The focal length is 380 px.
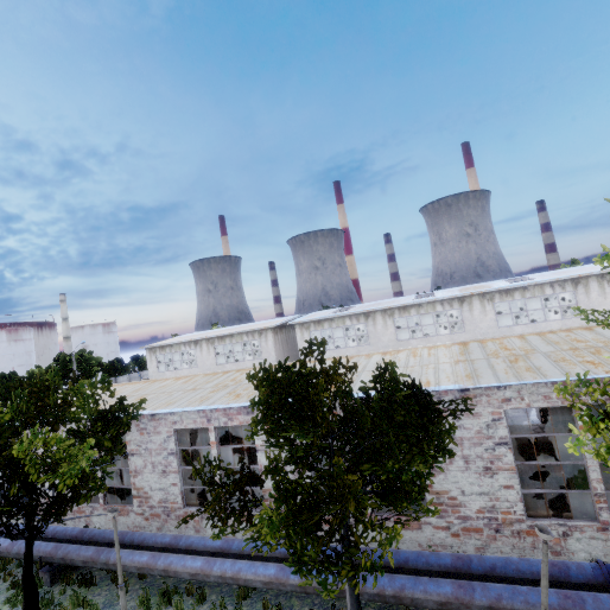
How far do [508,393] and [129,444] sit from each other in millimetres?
14657

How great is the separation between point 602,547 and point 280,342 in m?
31.3

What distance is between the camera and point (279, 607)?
1061cm

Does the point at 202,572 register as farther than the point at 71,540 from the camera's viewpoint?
No

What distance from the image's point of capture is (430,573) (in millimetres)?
9904

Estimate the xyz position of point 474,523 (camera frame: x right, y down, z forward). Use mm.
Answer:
(4966, 6519, 11726)

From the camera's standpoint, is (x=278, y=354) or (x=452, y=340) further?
(x=278, y=354)

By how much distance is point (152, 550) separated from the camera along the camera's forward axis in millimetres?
12841

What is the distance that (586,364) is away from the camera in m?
11.6

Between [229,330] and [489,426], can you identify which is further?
[229,330]

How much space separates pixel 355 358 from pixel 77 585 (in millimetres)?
13335

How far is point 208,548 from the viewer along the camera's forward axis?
39.7 ft

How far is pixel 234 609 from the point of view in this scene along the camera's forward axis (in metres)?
10.5

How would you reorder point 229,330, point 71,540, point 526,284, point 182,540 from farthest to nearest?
point 229,330
point 526,284
point 71,540
point 182,540

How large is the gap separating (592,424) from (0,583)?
19.4 m

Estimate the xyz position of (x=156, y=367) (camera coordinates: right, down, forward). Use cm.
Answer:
(-1731, 734, 4321)

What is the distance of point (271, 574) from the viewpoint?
33.8 ft

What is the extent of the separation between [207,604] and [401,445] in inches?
330

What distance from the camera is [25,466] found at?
9656mm

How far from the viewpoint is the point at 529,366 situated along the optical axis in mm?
12403

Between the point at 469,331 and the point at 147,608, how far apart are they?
2869 cm

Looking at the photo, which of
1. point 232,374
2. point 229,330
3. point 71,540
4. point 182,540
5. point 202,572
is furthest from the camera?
point 229,330

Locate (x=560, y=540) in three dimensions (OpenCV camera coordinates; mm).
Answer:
(6987, 6504, 11019)
